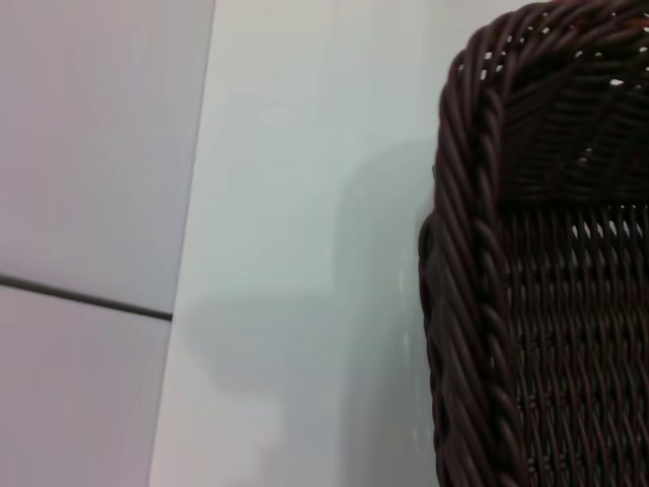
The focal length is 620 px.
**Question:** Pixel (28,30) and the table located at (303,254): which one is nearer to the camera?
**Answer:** pixel (28,30)

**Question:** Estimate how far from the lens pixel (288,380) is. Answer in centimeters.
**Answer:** roughly 32.8 cm

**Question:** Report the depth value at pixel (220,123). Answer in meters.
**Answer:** roughly 0.358 m

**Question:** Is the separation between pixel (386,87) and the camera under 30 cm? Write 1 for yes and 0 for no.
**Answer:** 0

